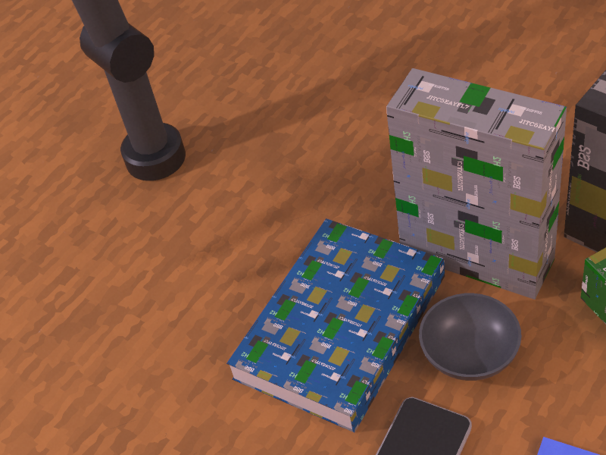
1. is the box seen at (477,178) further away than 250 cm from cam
nope
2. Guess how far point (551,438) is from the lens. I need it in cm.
100.5 cm
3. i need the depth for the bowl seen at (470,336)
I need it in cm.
109.0 cm
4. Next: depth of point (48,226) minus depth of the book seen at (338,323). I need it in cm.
19.5 cm
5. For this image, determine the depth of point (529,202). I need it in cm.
100.2 cm
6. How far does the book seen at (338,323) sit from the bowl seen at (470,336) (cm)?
14.1 cm
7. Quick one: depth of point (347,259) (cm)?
114.4 cm
